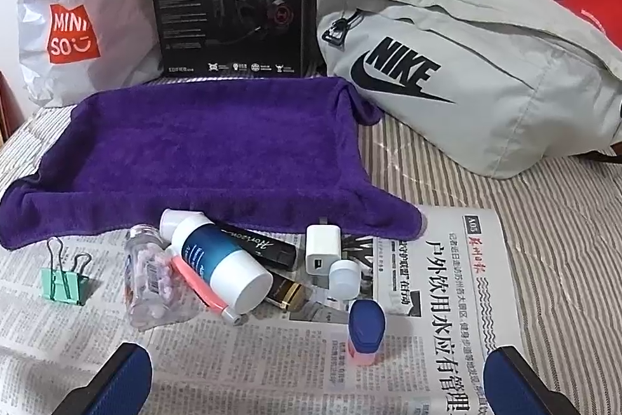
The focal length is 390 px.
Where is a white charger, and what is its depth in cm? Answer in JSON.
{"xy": [323, 250], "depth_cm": 28.4}
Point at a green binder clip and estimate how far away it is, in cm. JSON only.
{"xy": [64, 285], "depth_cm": 26.6}
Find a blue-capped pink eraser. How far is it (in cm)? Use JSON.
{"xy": [365, 334], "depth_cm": 22.9}
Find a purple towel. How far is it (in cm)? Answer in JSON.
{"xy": [209, 150], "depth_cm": 39.6}
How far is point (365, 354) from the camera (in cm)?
23.0
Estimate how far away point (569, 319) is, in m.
0.271
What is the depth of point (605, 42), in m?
0.259
